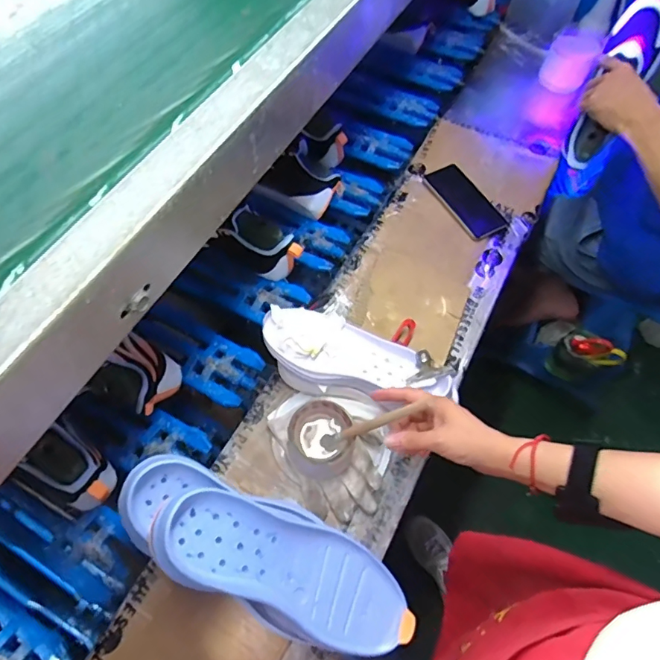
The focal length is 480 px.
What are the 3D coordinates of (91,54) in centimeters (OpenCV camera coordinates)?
(-20.9, -24.2, 40.9)

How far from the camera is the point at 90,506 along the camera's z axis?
1.989 feet

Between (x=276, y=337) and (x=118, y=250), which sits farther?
(x=276, y=337)

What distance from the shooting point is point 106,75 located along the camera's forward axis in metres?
0.39

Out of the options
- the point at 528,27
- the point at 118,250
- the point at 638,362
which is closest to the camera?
the point at 118,250

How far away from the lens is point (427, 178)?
2.798 ft

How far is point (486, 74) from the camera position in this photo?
117.8 cm

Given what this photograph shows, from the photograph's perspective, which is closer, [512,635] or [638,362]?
[512,635]

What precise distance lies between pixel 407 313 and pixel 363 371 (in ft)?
0.47

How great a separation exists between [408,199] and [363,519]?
0.54 metres

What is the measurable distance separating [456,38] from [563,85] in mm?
313

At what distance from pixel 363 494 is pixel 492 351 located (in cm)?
105.7

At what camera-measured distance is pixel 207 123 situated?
36.8 cm

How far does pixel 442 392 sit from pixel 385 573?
222 mm

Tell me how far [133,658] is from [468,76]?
1.35m

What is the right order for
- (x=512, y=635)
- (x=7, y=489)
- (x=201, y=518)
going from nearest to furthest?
(x=201, y=518) → (x=512, y=635) → (x=7, y=489)

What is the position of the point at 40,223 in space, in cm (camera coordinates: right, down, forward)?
(-19.5, -7.2, 31.6)

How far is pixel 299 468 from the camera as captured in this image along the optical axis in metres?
0.61

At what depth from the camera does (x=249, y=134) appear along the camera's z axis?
0.40m

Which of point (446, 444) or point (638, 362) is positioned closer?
point (446, 444)

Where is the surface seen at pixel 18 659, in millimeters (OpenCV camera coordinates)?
(-358, 379, 545)

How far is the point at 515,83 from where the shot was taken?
3.692 ft

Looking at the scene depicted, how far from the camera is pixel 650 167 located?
0.71 meters
